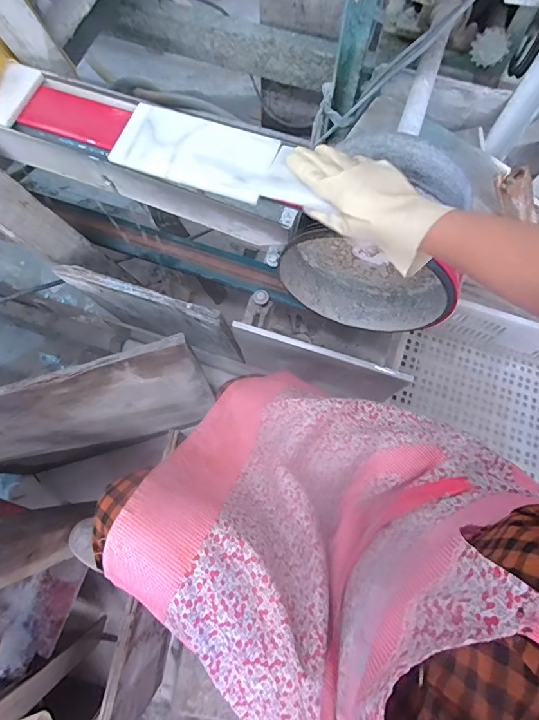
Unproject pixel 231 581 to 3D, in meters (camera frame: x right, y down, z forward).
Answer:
(-0.033, 0.196, 0.359)

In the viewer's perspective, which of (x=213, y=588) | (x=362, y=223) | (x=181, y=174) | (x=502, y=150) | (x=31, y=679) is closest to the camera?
(x=213, y=588)

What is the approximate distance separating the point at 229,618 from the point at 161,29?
131.4 cm

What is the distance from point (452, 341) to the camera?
107.3 centimetres

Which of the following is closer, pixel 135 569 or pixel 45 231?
pixel 135 569

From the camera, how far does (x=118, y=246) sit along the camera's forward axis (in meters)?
0.827

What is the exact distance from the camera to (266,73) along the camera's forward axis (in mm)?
1064

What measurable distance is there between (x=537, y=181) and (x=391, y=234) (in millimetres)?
1091

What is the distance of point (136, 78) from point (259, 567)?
1.880m

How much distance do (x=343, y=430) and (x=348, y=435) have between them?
1.5 centimetres

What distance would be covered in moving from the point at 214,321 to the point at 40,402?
1.061 ft

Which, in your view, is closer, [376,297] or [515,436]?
[376,297]

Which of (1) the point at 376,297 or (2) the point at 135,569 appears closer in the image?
(2) the point at 135,569

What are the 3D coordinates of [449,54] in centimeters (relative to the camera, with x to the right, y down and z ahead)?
(39.2, -66.6, 88.2)

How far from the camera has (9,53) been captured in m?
0.580

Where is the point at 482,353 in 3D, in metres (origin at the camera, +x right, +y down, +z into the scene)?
(0.561, -0.016, 1.064)

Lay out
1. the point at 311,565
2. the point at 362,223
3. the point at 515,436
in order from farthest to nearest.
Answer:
the point at 515,436, the point at 362,223, the point at 311,565

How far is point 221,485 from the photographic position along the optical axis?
0.453 meters

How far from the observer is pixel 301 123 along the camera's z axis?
143.5 centimetres

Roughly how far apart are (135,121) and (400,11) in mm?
705

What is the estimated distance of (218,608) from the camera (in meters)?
0.346

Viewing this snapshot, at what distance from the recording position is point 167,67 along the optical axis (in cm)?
156.6

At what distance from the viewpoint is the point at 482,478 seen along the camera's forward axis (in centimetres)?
43.1
